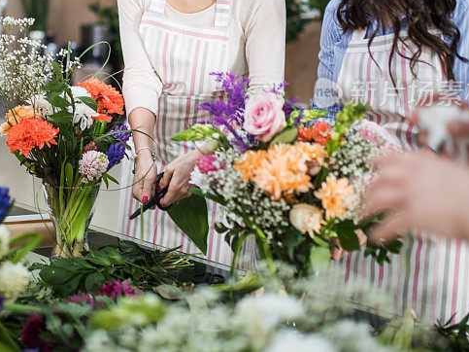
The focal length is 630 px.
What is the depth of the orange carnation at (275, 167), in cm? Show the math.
Edges: (236, 170), (323, 148)
Actual size ~ 12.3 cm
Apparent size = sqrt((323 - 236)**2 + (170 - 148)**2) = 90 px
Distance = focal length * actual size / apparent size = 630 * 12.3 / 90 = 86.1 cm
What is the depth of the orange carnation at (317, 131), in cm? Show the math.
Edges: (298, 131), (332, 131)
Actual size ~ 5.1 cm
Apparent size = 332 - 298 = 34 px
Distance = focal length * actual size / apparent size = 630 * 5.1 / 34 = 94.5 cm
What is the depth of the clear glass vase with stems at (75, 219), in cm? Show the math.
Edges: (72, 187), (71, 256)
Actual size ~ 14.7 cm
Apparent size = sqrt((72 - 71)**2 + (256 - 187)**2) = 69 px
Distance = focal length * actual size / apparent size = 630 * 14.7 / 69 = 134.2 cm
